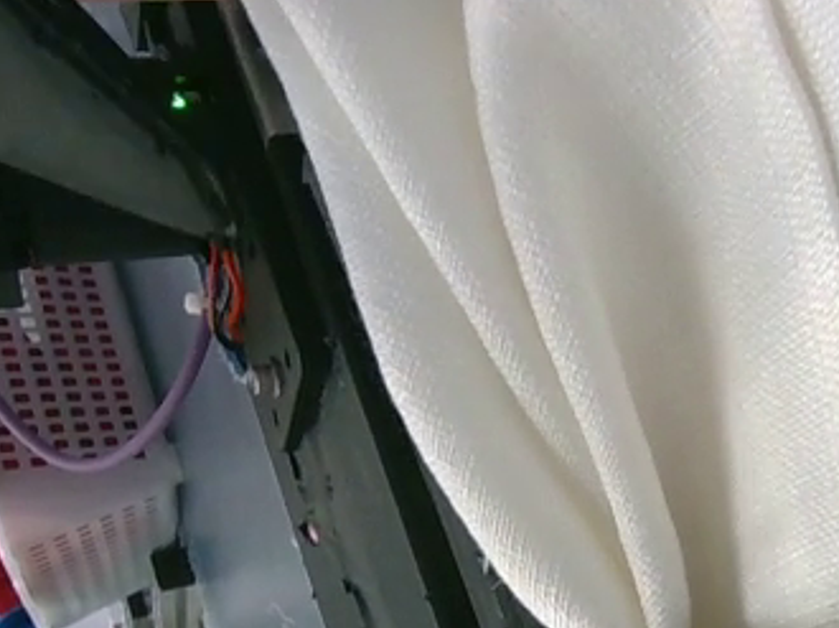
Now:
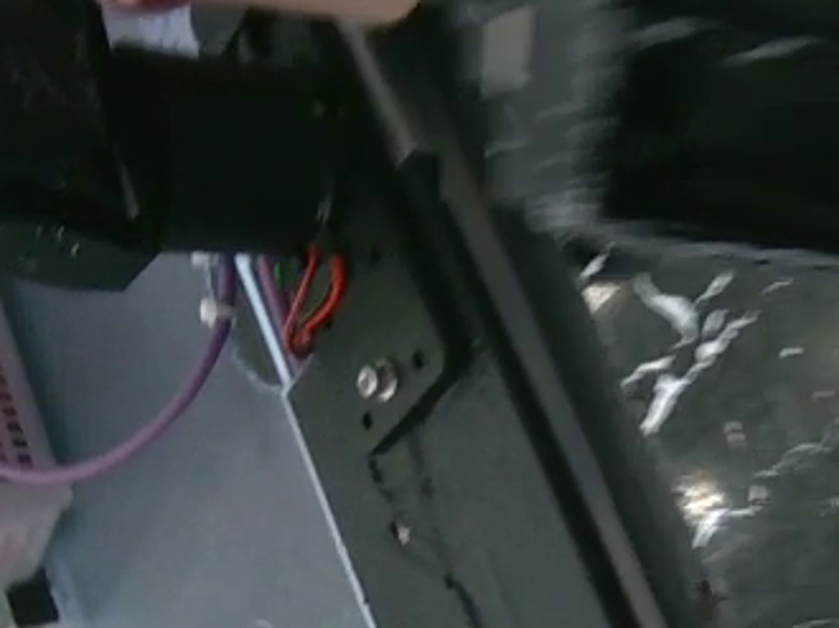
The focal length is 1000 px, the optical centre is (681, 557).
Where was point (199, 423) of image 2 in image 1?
[219, 409]
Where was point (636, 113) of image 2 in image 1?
moved
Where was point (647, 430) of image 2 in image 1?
hidden
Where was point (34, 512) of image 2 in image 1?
[148, 486]
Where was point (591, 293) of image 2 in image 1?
hidden
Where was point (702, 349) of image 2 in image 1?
hidden
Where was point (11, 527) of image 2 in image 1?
[130, 501]
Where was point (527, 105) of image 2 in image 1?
moved
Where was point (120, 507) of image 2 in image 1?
[201, 484]
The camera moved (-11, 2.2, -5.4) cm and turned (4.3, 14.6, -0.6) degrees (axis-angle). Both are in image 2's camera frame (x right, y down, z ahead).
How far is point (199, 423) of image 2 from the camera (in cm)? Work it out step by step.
In image 1: (219, 409)
Lens distortion: small
Without the rotation = (219, 409) rotated by (-4.3, -14.6, 0.6) degrees = (-132, 459)
Shift in x = -132 - 199 = -331 px
Pixels from centre = -132 - 681 = -813 px
Depth = (focal length * move right - pixels from centre * move ahead) / shift = (1000 * (-11) - (-813) * (-5.4)) / (-331) = (-11000 - 4390.2) / (-331) = -15390.2 / (-331) = 46.5 cm
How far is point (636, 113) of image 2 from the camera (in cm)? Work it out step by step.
In image 1: it moved, so can't triangulate
Depth: about 10.6 cm
